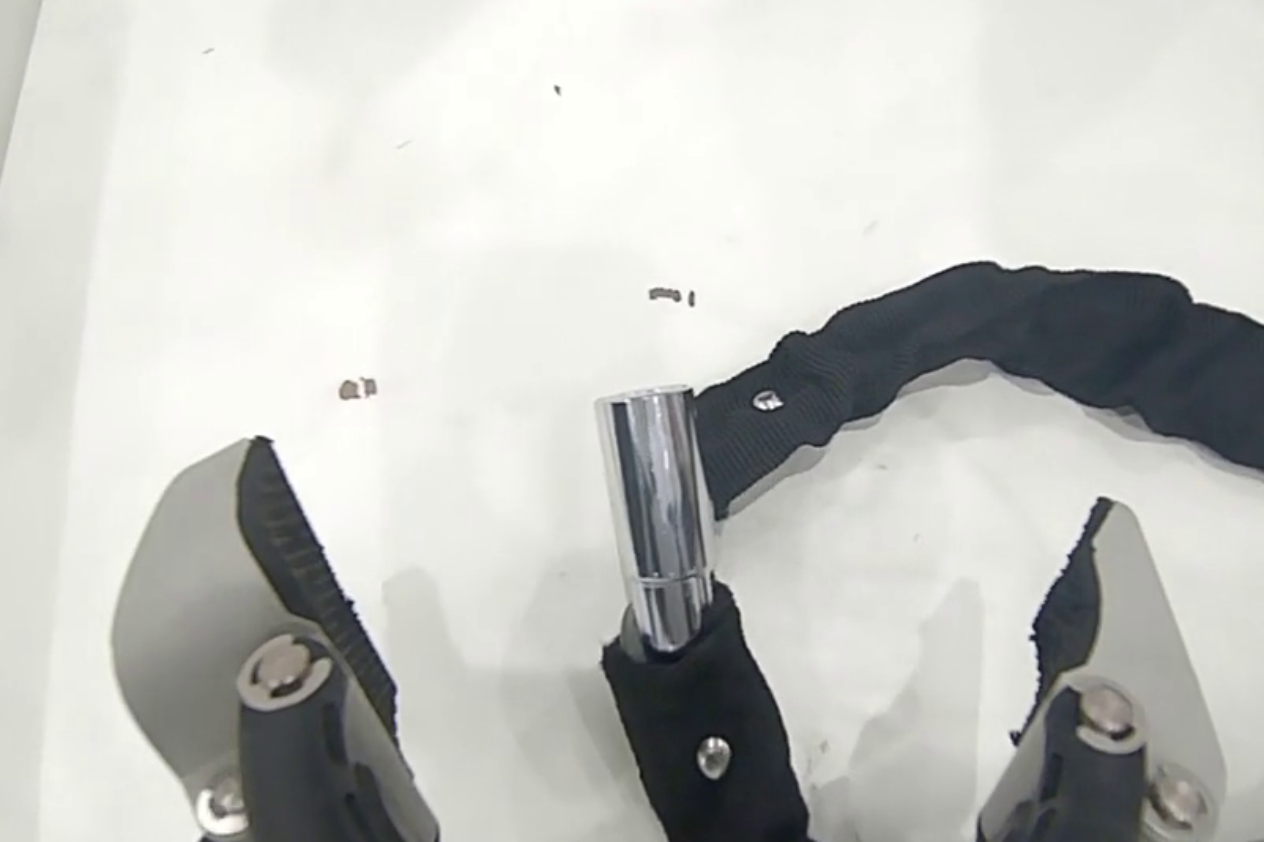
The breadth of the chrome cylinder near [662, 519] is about 1.6 centimeters.
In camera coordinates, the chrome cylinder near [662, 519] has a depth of 12.0 centimeters.
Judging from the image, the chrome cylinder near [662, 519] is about 4.3 centimeters long.
